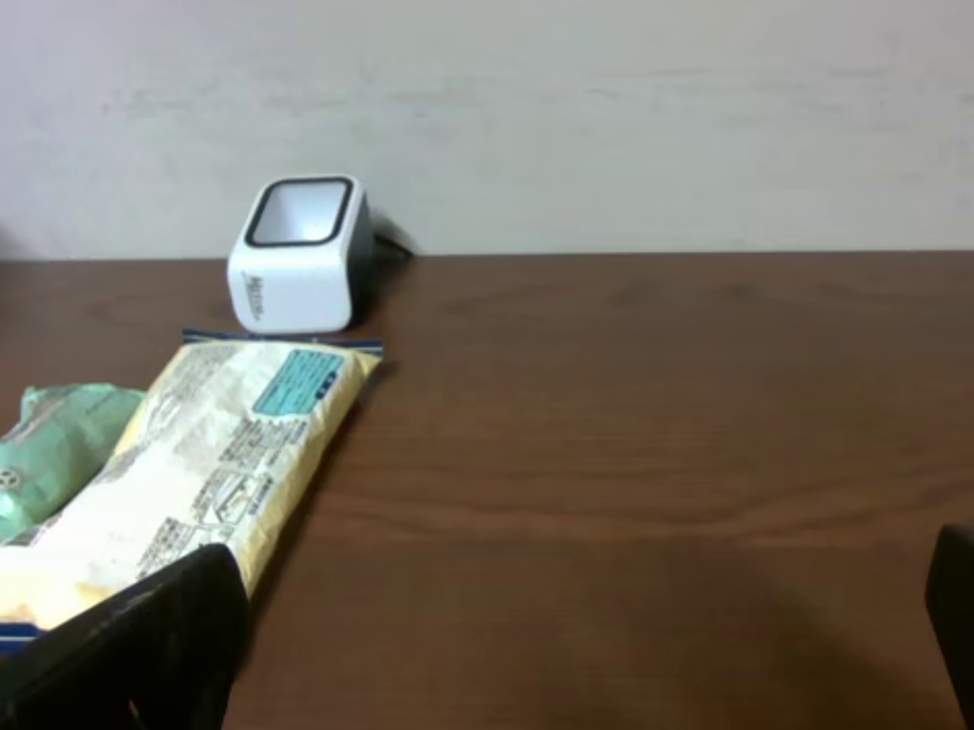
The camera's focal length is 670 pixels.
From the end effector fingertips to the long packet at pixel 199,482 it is 11 inches.
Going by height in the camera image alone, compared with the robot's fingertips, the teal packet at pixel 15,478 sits higher.
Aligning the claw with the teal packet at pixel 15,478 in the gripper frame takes 11 inches left and 5 inches down.
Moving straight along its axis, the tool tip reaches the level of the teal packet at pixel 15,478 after 8 inches.
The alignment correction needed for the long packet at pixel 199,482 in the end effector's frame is 7 inches left and 5 inches down.
